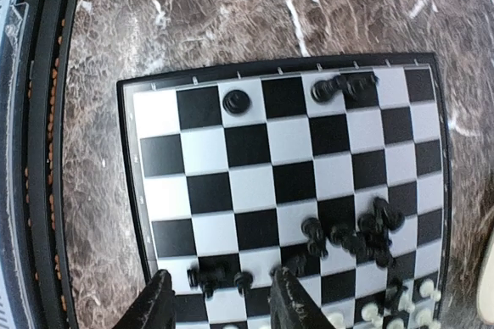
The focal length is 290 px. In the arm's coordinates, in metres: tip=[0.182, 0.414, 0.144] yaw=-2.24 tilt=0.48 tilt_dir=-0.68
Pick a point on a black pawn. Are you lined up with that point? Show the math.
Black pawn: pixel (236, 101)
Spot straight below the gripper: (222, 212)
Offset right in the picture ~ 0.010 m
Offset up in the picture ~ 0.081 m
Picture right, in the arm's axes = (cos(yaw), sin(yaw)) = (cos(-2.24), sin(-2.24)) = (-0.620, -0.784)
Picture up, in the arm's axes = (-sin(yaw), cos(yaw)) = (0.784, -0.620)
Move = offset right * picture right + offset up * picture up = 0.010 * (-0.620, -0.784) + 0.081 * (0.784, -0.620) = (0.057, -0.058) m
New position = tip + move = (0.182, 0.414) + (0.057, -0.058) = (0.239, 0.356) m
Length of the move = sqrt(0.057**2 + (-0.058)**2) = 0.081 m
Lined up (within 0.02 m)? 0.081 >= 0.02, so no
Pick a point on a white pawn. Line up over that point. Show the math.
White pawn: pixel (427, 289)
Spot straight below the gripper: (222, 212)
Offset right in the picture ~ 0.192 m
Offset up in the picture ~ -0.089 m
Picture right, in the arm's axes = (cos(yaw), sin(yaw)) = (cos(-2.24), sin(-2.24)) = (-0.620, -0.784)
Picture up, in the arm's axes = (-sin(yaw), cos(yaw)) = (0.784, -0.620)
Move = offset right * picture right + offset up * picture up = 0.192 * (-0.620, -0.784) + (-0.089) * (0.784, -0.620) = (-0.189, -0.095) m
New position = tip + move = (0.182, 0.414) + (-0.189, -0.095) = (-0.007, 0.319) m
Length of the move = sqrt((-0.189)**2 + (-0.095)**2) = 0.212 m
Lined up before moving (within 0.02 m)? 0.212 >= 0.02, so no
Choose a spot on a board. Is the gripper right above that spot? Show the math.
Board: pixel (225, 185)
Spot straight below the gripper: (222, 212)
Offset right in the picture ~ 0.002 m
Offset up in the picture ~ 0.020 m
Picture right, in the arm's axes = (cos(yaw), sin(yaw)) = (cos(-2.24), sin(-2.24)) = (-0.620, -0.784)
Picture up, in the arm's axes = (-sin(yaw), cos(yaw)) = (0.784, -0.620)
Move = offset right * picture right + offset up * picture up = 0.002 * (-0.620, -0.784) + 0.020 * (0.784, -0.620) = (0.014, -0.014) m
New position = tip + move = (0.182, 0.414) + (0.014, -0.014) = (0.196, 0.400) m
Length of the move = sqrt(0.014**2 + (-0.014)**2) = 0.01980 m
Lined up (within 0.02 m)? 0.01980 < 0.02, so yes
